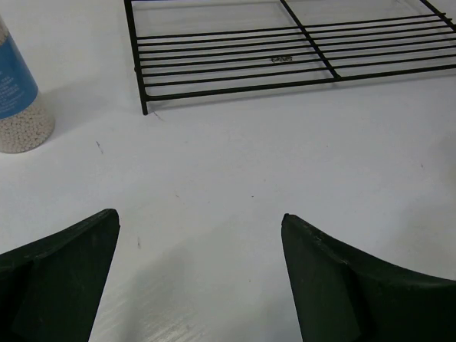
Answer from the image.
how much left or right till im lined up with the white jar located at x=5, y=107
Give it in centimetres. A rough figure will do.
left: 15 centimetres

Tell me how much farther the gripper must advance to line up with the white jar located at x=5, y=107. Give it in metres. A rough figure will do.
approx. 0.11 metres

